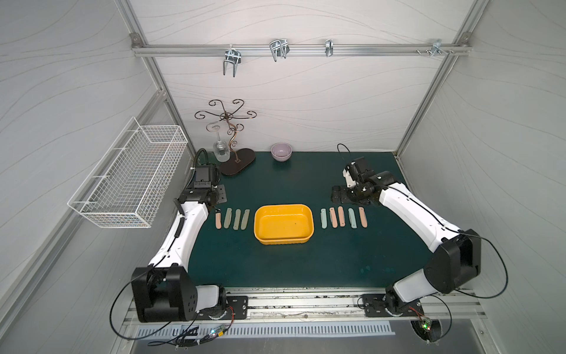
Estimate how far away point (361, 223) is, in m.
0.959
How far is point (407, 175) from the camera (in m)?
1.204
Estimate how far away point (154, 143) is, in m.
0.828
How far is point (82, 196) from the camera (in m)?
0.577
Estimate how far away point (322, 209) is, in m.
0.995
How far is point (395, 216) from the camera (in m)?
0.560
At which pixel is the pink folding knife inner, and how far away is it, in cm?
(334, 218), 96.9 cm
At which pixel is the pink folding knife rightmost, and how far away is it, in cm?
(342, 218), 97.3 cm
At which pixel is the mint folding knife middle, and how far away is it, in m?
(353, 221), 0.965 m
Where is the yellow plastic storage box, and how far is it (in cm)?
(274, 224), 96.0 cm
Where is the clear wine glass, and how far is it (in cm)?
(222, 152), 94.6 cm
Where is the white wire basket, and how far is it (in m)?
(127, 187), 0.696 m
